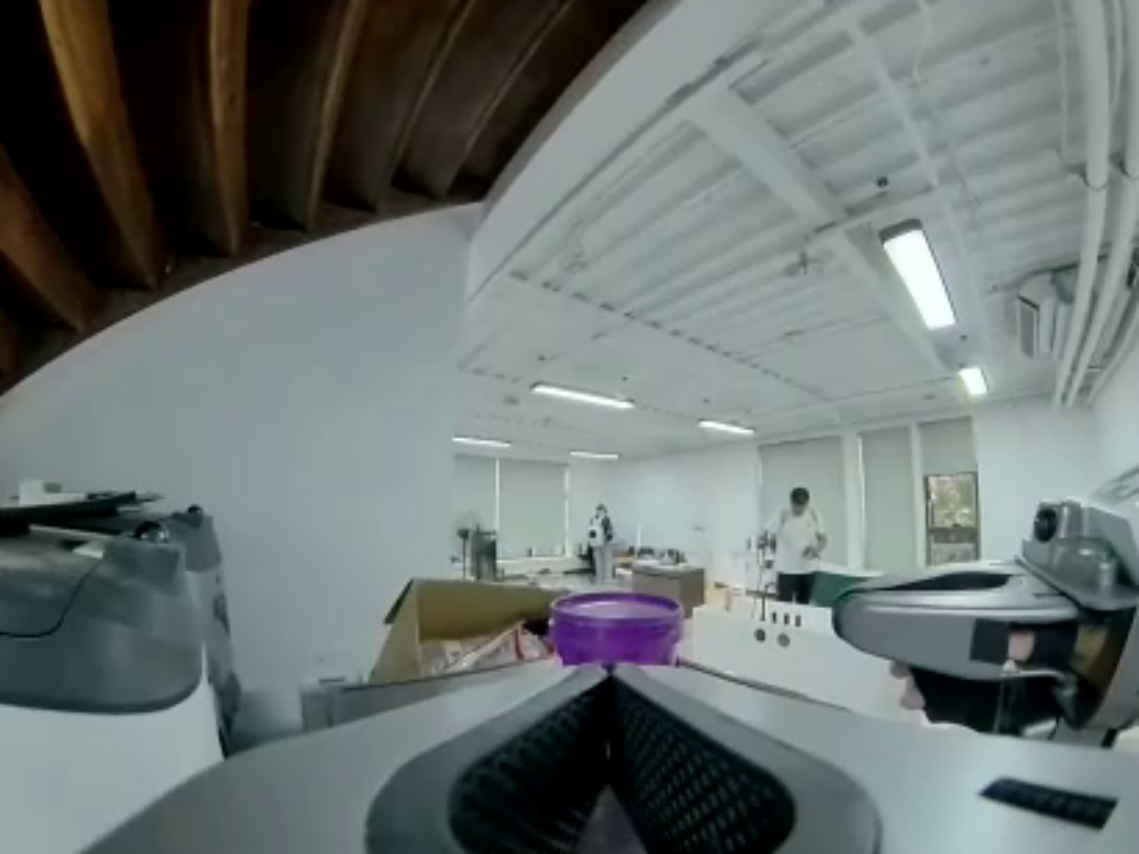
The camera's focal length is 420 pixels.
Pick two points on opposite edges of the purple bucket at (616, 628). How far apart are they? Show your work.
True span: about 15.1 cm
Opposite edges: (550, 629), (680, 629)
Span in the image = 680 - 550 = 130 px
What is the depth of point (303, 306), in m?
1.264
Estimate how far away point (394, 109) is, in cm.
93.6
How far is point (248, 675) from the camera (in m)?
1.105
